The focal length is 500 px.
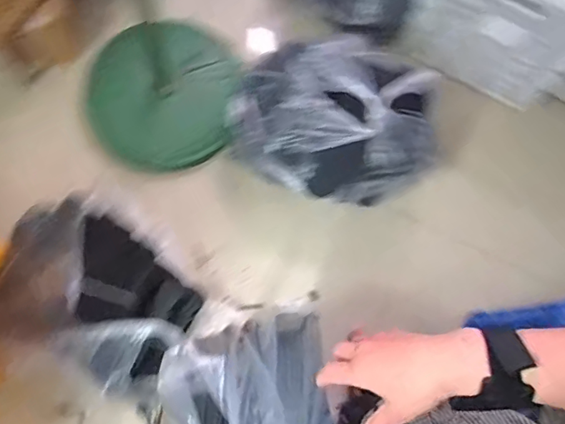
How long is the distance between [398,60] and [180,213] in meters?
0.580

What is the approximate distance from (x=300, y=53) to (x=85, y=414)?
3.017ft

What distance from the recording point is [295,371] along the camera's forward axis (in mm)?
690

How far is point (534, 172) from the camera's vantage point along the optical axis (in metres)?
1.198

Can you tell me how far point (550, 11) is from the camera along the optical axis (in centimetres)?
103.1

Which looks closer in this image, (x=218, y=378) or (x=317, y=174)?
(x=218, y=378)

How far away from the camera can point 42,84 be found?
48.31 inches

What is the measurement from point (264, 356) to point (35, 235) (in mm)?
594

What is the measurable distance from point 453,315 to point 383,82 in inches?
24.15

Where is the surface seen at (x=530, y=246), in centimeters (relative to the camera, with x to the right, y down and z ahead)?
(57.1, 8.2, 122.3)

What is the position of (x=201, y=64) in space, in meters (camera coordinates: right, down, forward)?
(-0.202, -0.360, 1.205)

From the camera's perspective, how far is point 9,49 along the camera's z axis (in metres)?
1.155

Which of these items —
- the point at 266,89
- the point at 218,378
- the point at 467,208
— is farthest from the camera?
the point at 467,208

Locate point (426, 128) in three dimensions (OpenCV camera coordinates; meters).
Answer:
(0.294, -0.173, 1.077)

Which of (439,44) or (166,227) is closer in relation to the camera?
(166,227)

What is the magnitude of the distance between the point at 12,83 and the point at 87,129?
0.731ft

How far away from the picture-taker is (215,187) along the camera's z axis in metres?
1.182

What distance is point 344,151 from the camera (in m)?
1.070

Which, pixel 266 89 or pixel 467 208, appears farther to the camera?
pixel 467 208

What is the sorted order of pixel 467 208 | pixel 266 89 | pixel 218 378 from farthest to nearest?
pixel 467 208, pixel 266 89, pixel 218 378

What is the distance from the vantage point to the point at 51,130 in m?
1.248

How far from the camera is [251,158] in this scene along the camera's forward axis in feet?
3.751

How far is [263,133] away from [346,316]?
0.512 metres
